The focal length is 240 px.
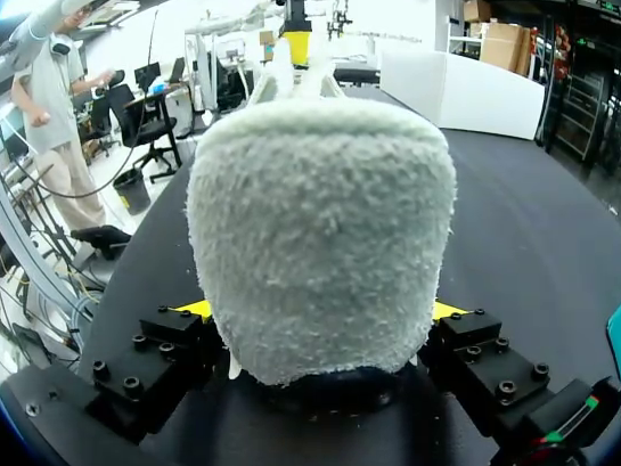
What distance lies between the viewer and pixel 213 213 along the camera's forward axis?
2.01 inches

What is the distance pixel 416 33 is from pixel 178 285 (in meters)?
4.798

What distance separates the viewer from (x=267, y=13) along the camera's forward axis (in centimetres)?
106.8

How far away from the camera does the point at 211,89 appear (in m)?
1.695

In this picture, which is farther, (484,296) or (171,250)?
(171,250)

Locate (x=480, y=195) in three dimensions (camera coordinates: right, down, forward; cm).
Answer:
(17.6, -3.6, 20.3)

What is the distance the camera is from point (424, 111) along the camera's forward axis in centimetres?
39.4

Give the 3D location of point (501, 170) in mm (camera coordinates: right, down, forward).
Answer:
(262, -81, 245)

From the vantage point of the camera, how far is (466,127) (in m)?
0.353

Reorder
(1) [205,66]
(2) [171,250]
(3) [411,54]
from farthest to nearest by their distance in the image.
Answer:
(1) [205,66] > (3) [411,54] > (2) [171,250]

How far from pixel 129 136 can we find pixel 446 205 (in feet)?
7.479

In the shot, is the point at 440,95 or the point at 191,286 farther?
the point at 440,95

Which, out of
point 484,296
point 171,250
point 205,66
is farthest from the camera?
point 205,66

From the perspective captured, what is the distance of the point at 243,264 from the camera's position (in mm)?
53

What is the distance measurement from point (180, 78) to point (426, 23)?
4152 millimetres

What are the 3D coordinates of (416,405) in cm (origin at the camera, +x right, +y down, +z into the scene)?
(4.8, 8.2, 8.4)

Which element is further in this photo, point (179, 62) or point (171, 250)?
point (179, 62)

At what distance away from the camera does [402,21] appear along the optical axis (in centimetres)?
268.4

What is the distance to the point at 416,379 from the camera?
9.3cm

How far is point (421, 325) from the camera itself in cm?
6.2

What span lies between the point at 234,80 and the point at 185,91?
1594 mm

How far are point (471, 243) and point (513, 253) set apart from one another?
1.68 inches

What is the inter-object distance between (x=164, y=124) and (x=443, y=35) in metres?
4.752
